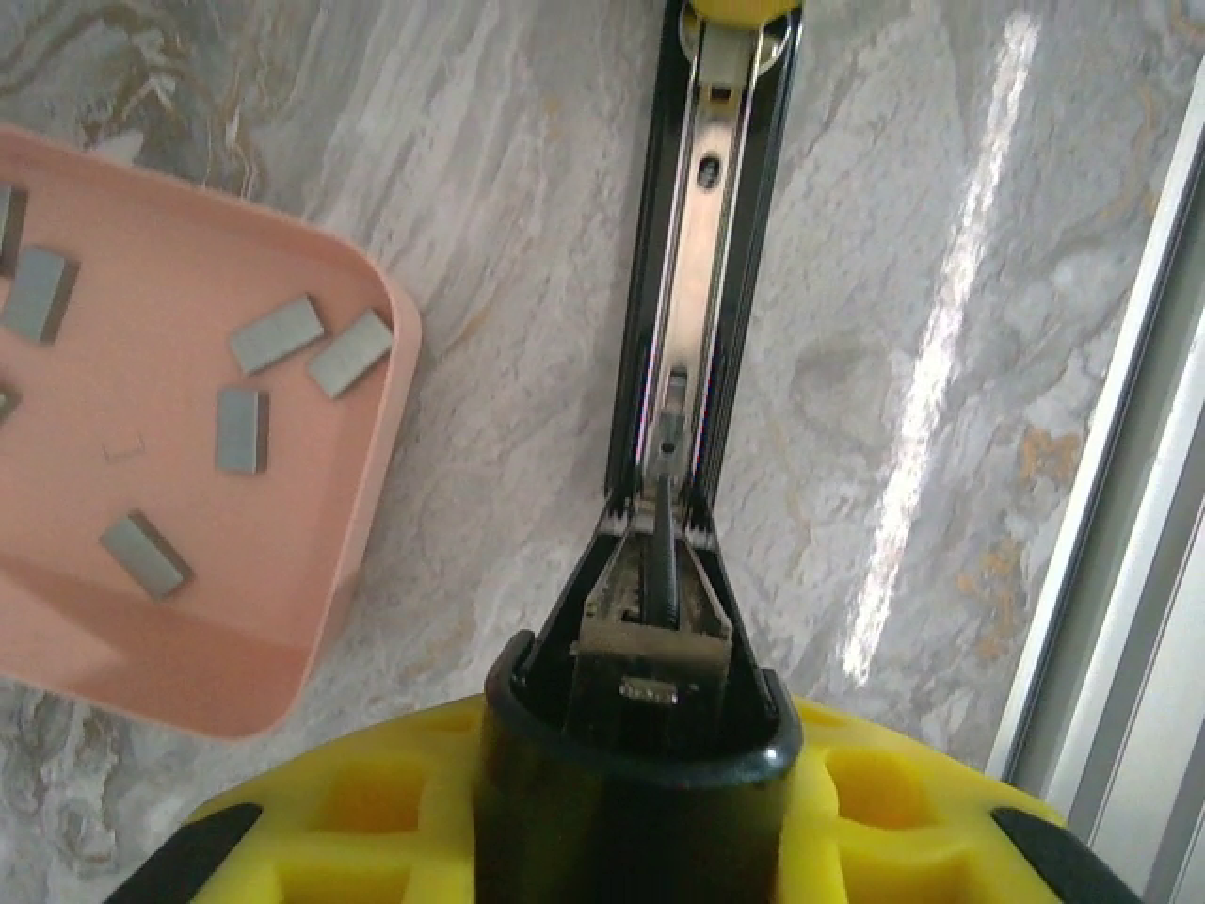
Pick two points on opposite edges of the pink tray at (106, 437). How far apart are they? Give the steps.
Actual size ≈ 13.3 cm
Edges: (84, 698), (222, 197)
Size in the image = √((222 - 84)² + (698 - 197)²) = 520 px
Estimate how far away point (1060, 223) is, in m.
0.203
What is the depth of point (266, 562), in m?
0.223
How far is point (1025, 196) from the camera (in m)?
0.203
